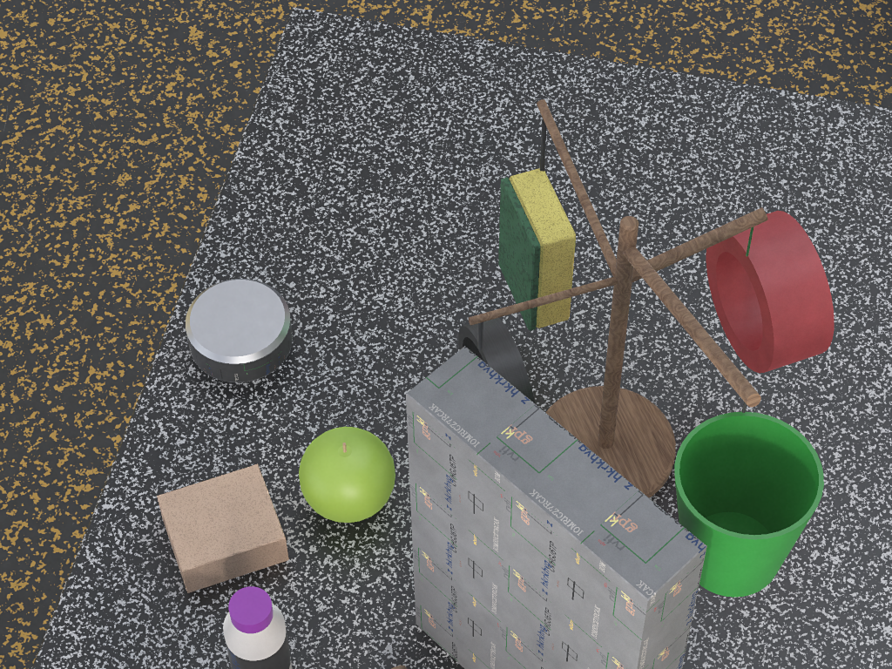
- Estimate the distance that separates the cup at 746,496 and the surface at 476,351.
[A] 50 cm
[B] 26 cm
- [B] 26 cm
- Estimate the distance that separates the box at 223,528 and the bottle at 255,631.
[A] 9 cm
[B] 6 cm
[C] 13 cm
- [C] 13 cm
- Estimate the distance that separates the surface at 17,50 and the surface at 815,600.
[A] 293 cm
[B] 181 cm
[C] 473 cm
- [B] 181 cm
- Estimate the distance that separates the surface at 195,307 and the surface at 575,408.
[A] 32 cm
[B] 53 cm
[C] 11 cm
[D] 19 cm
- [A] 32 cm
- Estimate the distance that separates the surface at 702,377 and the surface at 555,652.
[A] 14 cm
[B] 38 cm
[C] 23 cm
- [B] 38 cm
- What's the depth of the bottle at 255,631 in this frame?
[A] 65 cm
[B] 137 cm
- [B] 137 cm
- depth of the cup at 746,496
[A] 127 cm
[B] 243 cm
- [A] 127 cm
